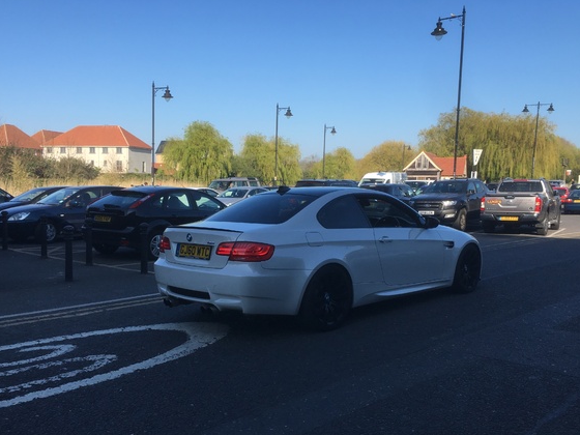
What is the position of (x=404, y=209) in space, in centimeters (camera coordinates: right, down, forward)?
(149, -10, 739)

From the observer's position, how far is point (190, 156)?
62.6 metres

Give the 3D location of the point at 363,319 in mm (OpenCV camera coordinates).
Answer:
(858, 1198, 6686)

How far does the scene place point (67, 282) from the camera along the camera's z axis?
9.17 meters

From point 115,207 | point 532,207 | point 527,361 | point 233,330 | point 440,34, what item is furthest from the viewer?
point 440,34

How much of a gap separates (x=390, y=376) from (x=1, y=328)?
4276 mm

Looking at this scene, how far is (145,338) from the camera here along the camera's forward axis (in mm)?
5827

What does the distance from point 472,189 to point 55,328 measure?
17.7 m

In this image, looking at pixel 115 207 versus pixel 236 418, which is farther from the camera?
pixel 115 207

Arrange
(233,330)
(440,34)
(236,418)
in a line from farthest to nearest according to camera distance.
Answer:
1. (440,34)
2. (233,330)
3. (236,418)

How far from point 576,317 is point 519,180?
44.0 ft

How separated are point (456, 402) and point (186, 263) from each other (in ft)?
9.87

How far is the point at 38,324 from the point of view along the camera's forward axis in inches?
252

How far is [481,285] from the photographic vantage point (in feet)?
29.3

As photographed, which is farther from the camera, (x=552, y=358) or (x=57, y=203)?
(x=57, y=203)

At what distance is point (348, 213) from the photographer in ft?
21.5

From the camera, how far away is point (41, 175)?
149 feet

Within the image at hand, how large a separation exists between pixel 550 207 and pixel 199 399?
17455 mm

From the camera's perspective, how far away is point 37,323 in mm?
6446

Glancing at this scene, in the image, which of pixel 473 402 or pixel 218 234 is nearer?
pixel 473 402

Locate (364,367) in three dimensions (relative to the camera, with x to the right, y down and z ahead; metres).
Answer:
(0.64, 1.30, 4.94)

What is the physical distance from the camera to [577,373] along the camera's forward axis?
15.8ft

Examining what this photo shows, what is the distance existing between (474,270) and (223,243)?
4.37 m
